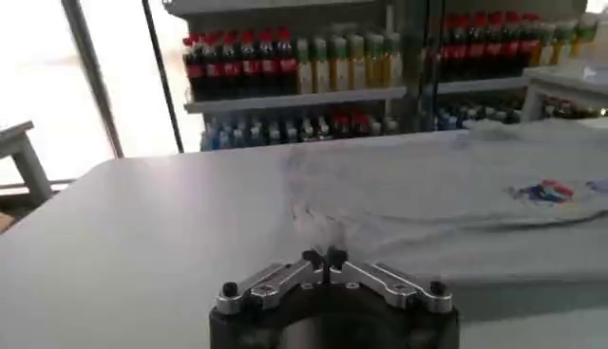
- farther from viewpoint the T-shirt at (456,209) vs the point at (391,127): The point at (391,127)
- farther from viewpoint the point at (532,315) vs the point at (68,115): The point at (68,115)
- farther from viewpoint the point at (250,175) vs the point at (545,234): The point at (250,175)
